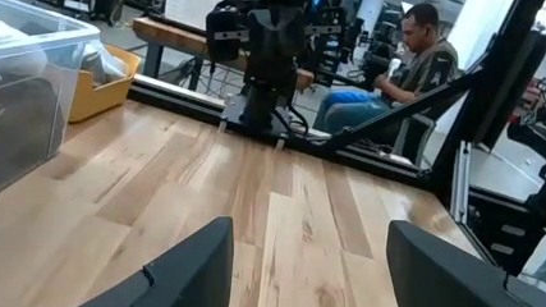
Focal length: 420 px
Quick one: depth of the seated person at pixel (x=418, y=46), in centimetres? 260.8 centimetres
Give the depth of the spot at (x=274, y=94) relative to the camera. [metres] 0.752 metres
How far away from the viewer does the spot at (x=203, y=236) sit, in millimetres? 92 millimetres
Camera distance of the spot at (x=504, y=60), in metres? 0.713 metres
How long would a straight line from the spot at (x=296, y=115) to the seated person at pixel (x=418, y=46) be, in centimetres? 201.8 centimetres
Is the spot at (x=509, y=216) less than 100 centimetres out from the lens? Yes
